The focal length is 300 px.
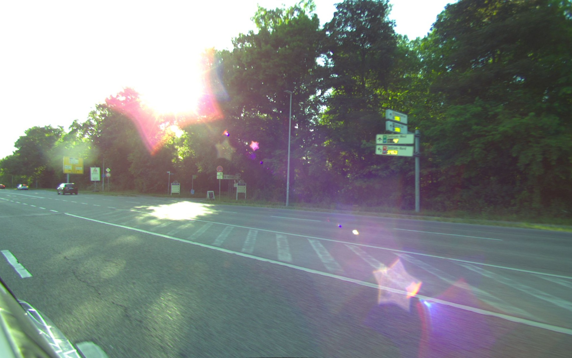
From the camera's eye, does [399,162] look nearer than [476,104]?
No

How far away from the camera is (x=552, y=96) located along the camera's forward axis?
47.3ft

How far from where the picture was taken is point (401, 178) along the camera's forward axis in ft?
62.9

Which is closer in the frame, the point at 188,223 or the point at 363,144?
the point at 188,223

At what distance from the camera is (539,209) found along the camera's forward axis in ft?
45.9

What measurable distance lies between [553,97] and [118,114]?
51.4 meters

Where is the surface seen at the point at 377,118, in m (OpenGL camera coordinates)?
(6.22, 3.73, -19.26)

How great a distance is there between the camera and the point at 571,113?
47.1 ft

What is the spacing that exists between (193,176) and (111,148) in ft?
59.4

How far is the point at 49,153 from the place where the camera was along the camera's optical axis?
240 feet

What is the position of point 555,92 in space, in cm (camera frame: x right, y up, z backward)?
(1340, 407, -1452)

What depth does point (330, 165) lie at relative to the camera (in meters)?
22.9

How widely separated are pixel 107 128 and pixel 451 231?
55989 mm

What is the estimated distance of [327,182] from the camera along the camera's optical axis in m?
23.7

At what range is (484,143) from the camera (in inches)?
563

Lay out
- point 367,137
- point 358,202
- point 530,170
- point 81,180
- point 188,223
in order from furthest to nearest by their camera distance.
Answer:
point 81,180 → point 367,137 → point 358,202 → point 530,170 → point 188,223

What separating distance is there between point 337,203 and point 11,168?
314ft

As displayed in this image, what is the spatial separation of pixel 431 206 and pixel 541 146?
6345mm

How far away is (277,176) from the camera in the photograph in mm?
27346

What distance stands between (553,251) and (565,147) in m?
8.45

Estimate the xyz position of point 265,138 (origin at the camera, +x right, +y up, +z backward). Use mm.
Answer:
(-1284, 3116, -24372)

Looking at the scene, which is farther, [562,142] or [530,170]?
[530,170]

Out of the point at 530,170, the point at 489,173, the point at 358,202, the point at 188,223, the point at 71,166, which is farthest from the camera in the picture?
the point at 71,166
